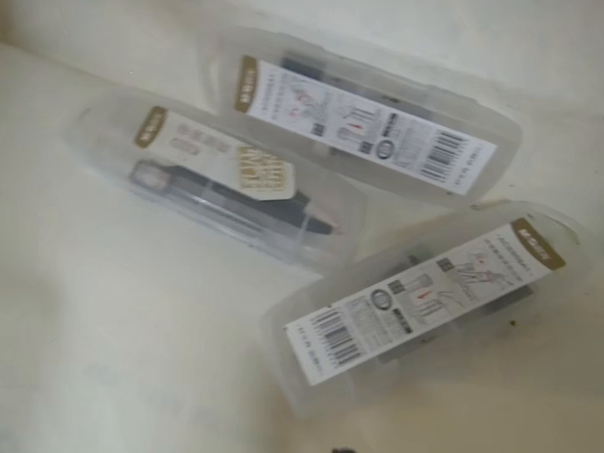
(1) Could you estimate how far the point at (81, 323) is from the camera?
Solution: Depth: 5.8 inches.
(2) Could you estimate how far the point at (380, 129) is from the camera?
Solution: Depth: 8.1 inches.
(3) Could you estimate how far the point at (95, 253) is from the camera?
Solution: Depth: 6.3 inches.
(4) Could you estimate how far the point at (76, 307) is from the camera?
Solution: Depth: 5.9 inches.
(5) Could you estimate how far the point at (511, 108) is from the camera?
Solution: Depth: 8.0 inches.
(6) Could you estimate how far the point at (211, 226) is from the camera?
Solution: Depth: 7.2 inches.
